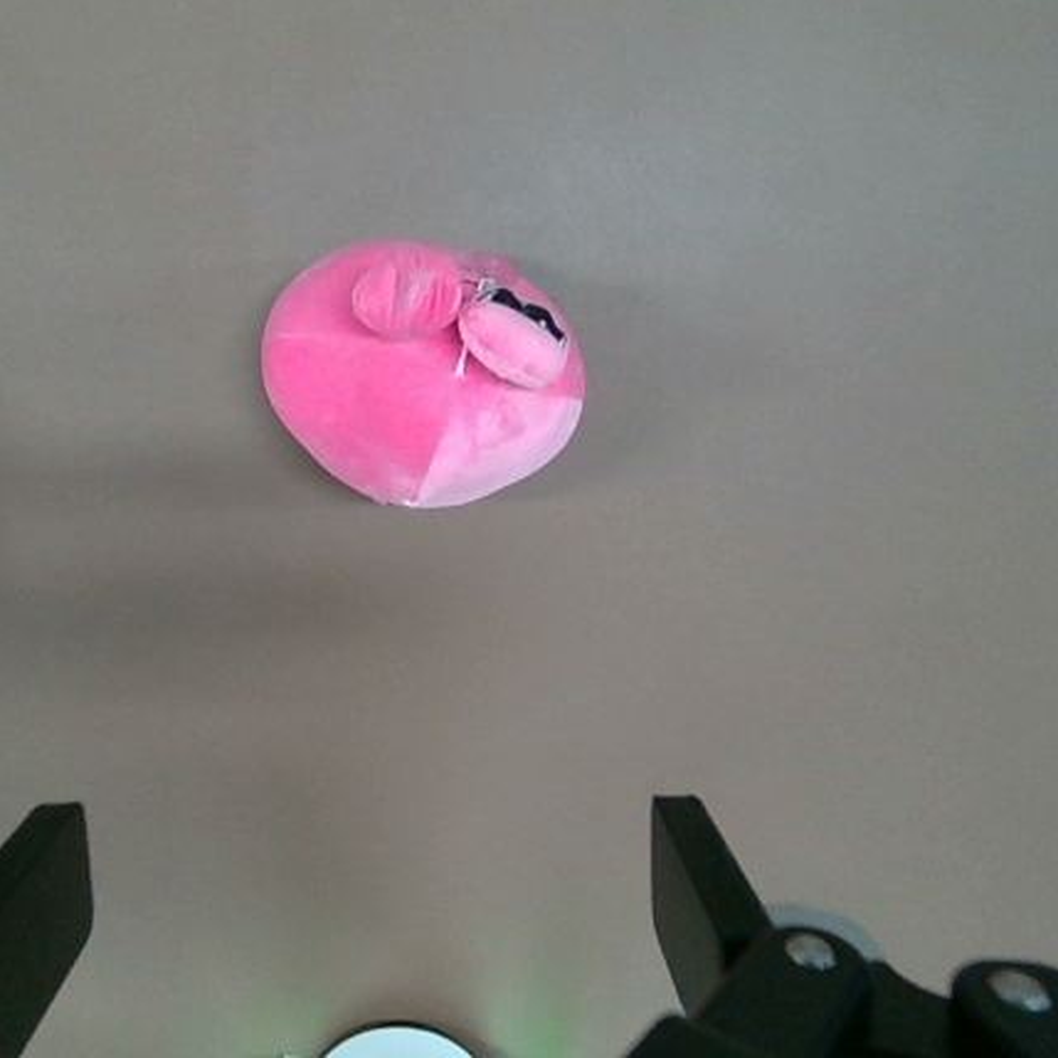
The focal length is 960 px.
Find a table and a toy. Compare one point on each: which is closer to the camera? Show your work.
Table: at (371, 864), depth: about 69.4 cm
Toy: at (425, 376), depth: about 48.1 cm
Compare the depths: 48.1 < 69.4
Closer to the camera: toy
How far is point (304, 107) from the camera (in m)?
0.60
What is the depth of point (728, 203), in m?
0.61
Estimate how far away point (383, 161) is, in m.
0.61
